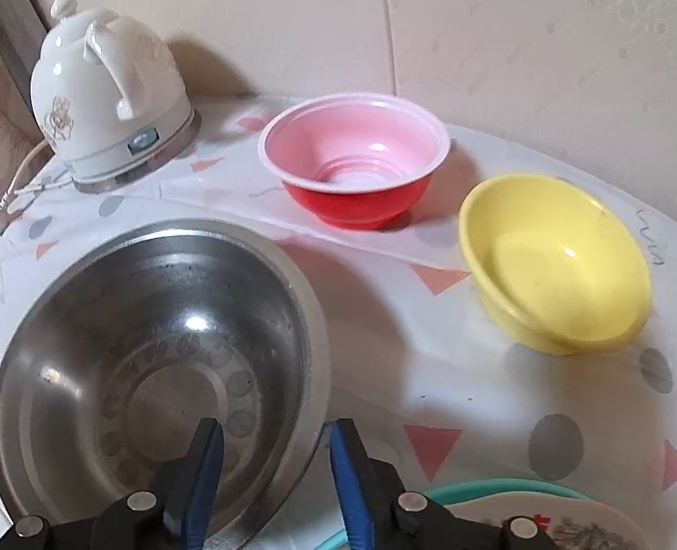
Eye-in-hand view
Operator: Answer this for the image: the spot at column 370, row 135 closer to the camera than the spot at column 39, row 491? (yes/no)
Robot: no
Operator: Judging from the image, how far is the spot at column 432, row 186 from the spot at column 39, row 491? Reply in plain English.
Robot: The direct distance between the spot at column 432, row 186 and the spot at column 39, row 491 works out to 30.0 cm.
Operator: Work out how far the spot at column 458, row 251 is from the camera's viewpoint. Reply in plain English.
Robot: The distance between the lens and the spot at column 458, row 251 is 22.6 cm.
